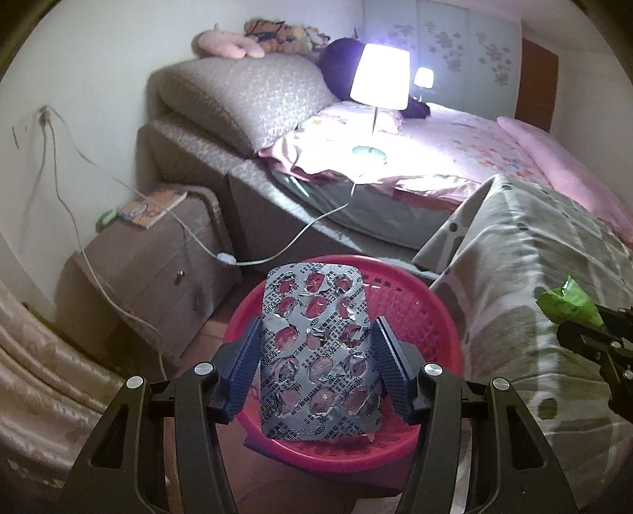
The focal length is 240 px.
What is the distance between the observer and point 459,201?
1.772ft

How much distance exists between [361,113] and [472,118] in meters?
1.257

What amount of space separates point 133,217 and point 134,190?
14.7cm

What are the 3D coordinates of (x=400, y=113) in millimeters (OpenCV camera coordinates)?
(453, -816, 1096)

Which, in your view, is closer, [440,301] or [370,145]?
[440,301]

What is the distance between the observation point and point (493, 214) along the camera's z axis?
246mm

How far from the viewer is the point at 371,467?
0.122 meters

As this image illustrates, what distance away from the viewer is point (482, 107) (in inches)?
88.47

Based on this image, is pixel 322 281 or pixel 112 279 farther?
pixel 112 279

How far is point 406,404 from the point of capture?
0.214 feet

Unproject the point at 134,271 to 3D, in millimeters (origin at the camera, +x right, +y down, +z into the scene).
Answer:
(-463, 21, 495)

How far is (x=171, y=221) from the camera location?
1.964 feet

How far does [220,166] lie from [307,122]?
424 mm

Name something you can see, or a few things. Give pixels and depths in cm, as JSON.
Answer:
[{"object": "emptied blister pack", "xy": [321, 356], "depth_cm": 11.1}, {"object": "pink basket", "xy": [431, 312], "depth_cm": 21.7}]

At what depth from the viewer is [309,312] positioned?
126mm

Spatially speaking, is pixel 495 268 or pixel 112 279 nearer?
pixel 495 268

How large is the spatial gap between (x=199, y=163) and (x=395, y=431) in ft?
2.648

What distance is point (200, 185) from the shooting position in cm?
72.5
